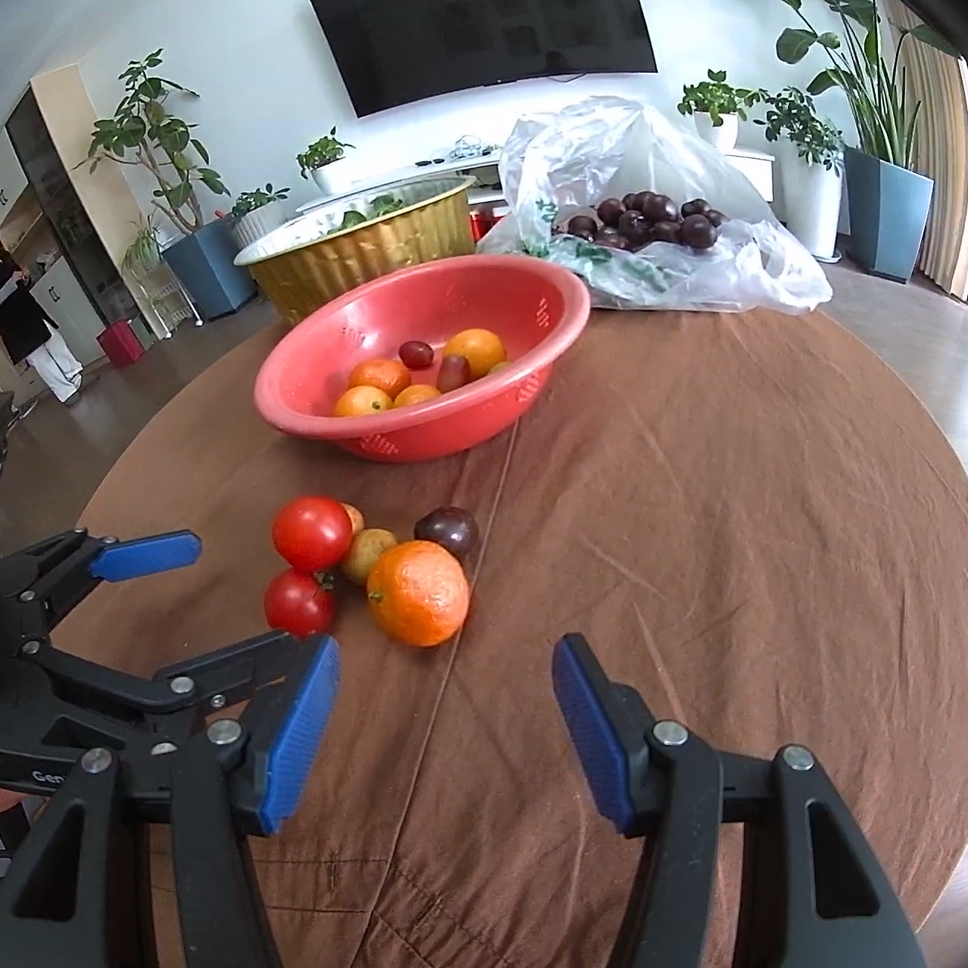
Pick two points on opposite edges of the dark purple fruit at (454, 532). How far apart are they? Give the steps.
True size ≈ 2.5 cm
Endpoints: (425, 515), (477, 546)
Size in pixels = sqrt((477 - 425)^2 + (546 - 515)^2) = 61 px
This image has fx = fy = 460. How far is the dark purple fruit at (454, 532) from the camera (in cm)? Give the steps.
Depth = focal length * true size / size in pixels = 460 * 2.5 / 61 = 18.9 cm
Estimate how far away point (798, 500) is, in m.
0.170
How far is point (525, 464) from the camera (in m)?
0.229
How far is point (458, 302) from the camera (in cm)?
30.5
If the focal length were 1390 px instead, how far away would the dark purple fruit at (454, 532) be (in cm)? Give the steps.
Depth = focal length * true size / size in pixels = 1390 * 2.5 / 61 = 57.0 cm
